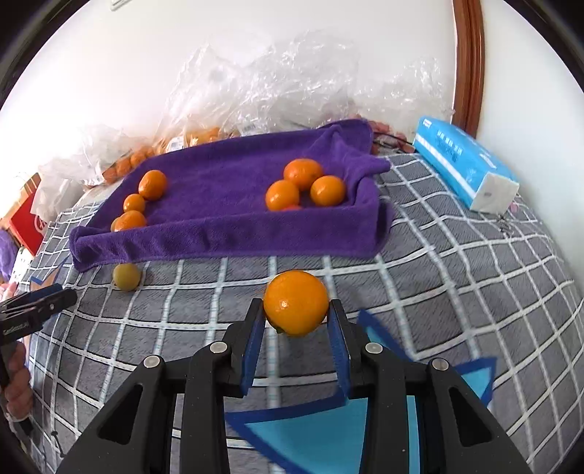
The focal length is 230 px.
1. If a marble started at the purple towel-lined tray at (193, 229) and rolled straight toward the right edge of the photo, would it cross the photo's centre line?
Yes
2. If the photo is rotated 180 degrees, on which side of the orange at (295, 298) does the blue tissue pack appear, right or left?
Left
3. When swapping the orange at (295, 298) and the blue tissue pack, which object travels toward the right of the frame: the blue tissue pack or the orange at (295, 298)?
The orange
4. To bring the camera into contact with one of the orange at (295, 298) or the yellow-green fruit at (126, 274), which needs less travel?
The orange
5. Of the two upright gridlines in a rule-of-thirds overlay, which one, right or left, is more distant from the yellow-green fruit at (126, 274)?
Right
